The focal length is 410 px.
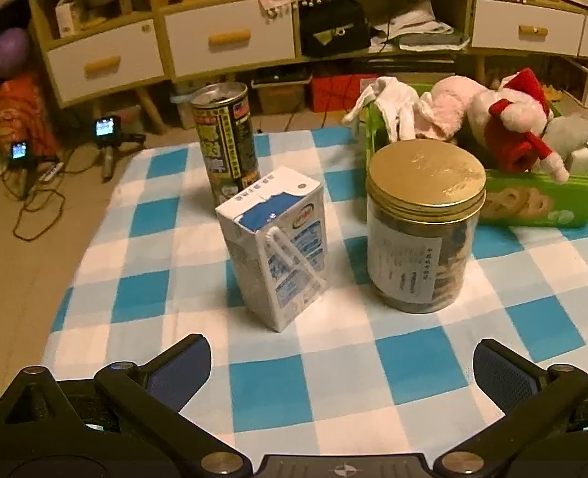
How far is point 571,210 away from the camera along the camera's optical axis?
335mm

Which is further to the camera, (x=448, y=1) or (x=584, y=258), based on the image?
(x=448, y=1)

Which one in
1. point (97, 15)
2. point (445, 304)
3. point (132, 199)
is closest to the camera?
point (445, 304)

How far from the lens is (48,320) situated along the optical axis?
0.76 m

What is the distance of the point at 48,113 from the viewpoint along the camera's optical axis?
1.26 meters

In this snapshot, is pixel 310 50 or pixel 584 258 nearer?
pixel 584 258

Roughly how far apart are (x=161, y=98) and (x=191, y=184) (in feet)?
2.89

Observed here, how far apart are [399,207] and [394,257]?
4.4 centimetres

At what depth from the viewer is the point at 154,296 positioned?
349 millimetres

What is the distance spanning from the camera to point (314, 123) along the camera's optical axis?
3.938 ft

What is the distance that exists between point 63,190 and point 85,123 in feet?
1.22

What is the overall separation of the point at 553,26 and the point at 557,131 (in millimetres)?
1116

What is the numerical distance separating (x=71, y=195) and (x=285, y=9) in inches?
31.75

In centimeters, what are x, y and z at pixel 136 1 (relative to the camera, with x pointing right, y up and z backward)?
(-50.9, 72.6, -104.0)

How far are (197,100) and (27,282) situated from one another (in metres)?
0.80

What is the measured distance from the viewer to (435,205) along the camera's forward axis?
0.24 meters

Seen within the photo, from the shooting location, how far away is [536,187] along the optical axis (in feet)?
1.06

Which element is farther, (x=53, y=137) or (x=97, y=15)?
(x=53, y=137)

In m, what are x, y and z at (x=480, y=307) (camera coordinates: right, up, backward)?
(0.148, -0.055, -0.298)

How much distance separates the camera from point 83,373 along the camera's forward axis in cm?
29.4

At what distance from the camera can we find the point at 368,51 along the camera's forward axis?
3.605ft

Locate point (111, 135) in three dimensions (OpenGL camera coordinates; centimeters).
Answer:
(-53.7, 29.9, -107.8)

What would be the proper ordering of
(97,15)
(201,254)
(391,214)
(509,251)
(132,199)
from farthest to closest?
1. (97,15)
2. (132,199)
3. (201,254)
4. (509,251)
5. (391,214)
